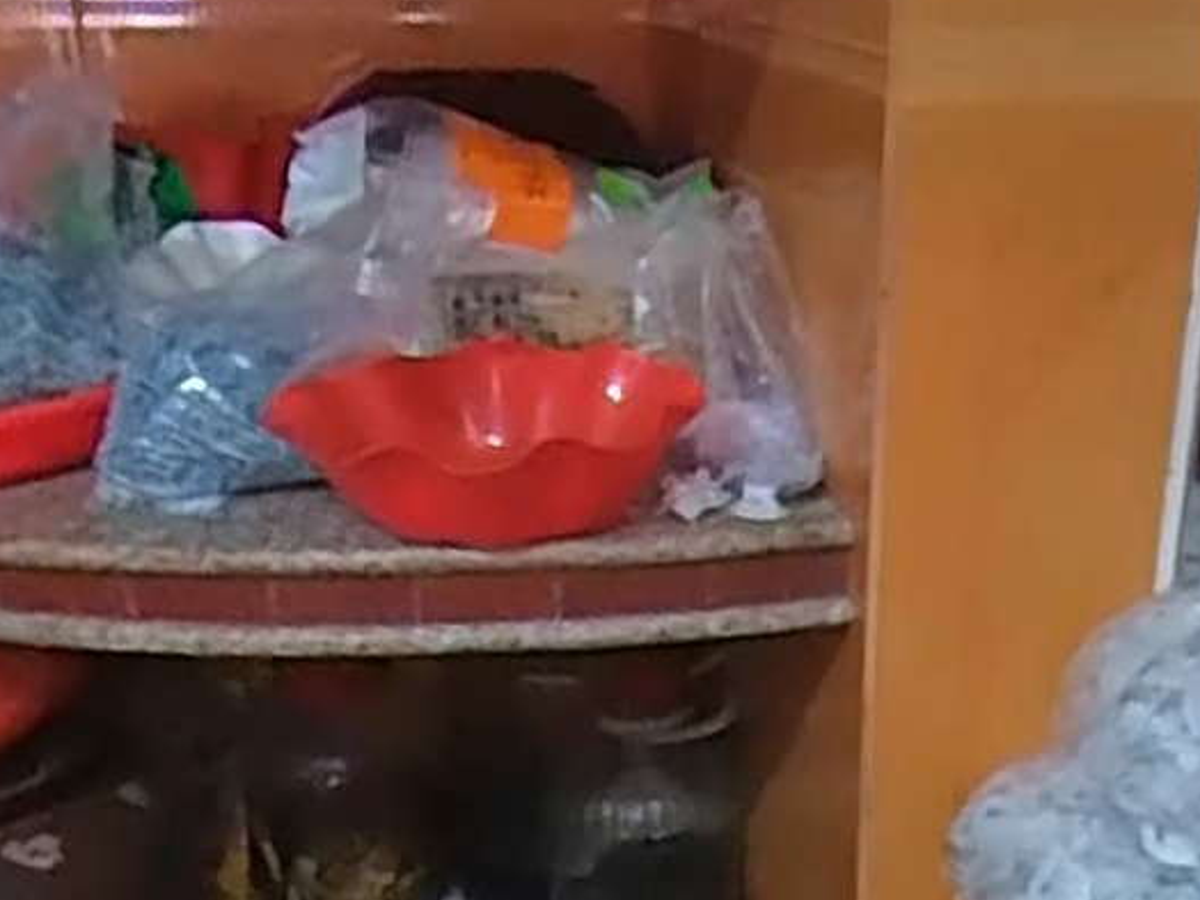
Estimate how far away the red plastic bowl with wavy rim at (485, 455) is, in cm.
89.8
